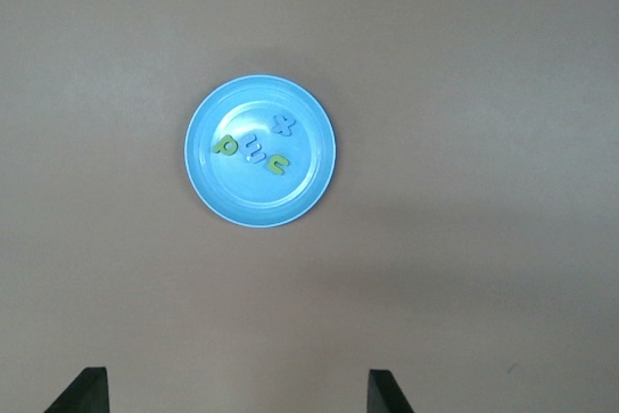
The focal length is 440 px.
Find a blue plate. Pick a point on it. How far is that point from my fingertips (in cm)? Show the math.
Where the fingertips would meet: pixel (237, 394), depth ≈ 16.4 cm
Blue plate: pixel (260, 138), depth ≈ 59.3 cm
Ahead = object depth − fingertip depth = 59.3 − 16.4 = 42.9 cm
Right of the fingertips ≈ 0.3 cm
Down from the fingertips ≈ -18.3 cm
Total distance = √(ahead² + right² + down²) = √(42.9² + 0.3² + (-18.3)²) = 46.6 cm
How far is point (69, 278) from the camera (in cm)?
64.1
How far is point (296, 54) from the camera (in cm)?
57.9
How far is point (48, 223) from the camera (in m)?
0.63
